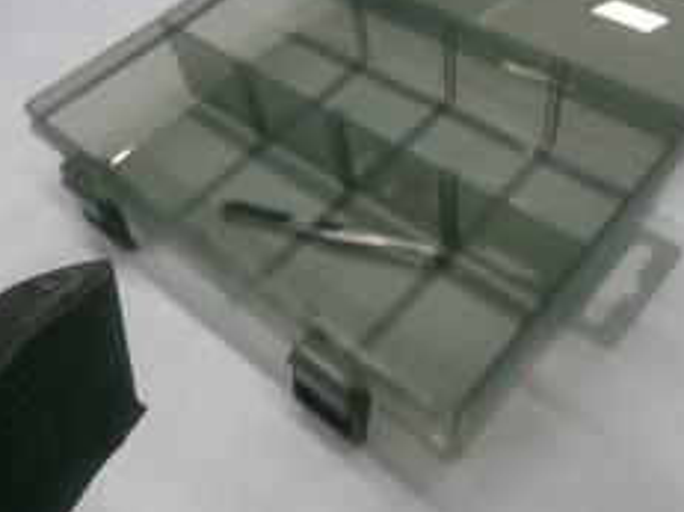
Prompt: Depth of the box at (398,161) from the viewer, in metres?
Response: About 0.218m from the camera.

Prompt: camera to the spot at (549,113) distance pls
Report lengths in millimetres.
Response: 241mm from the camera.

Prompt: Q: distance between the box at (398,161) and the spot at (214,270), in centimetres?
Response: It's about 7.0cm.

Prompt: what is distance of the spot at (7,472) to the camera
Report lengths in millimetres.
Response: Its depth is about 67mm.

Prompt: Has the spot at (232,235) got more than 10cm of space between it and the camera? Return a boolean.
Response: True

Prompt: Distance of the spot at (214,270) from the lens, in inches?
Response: 8.0in, roughly.

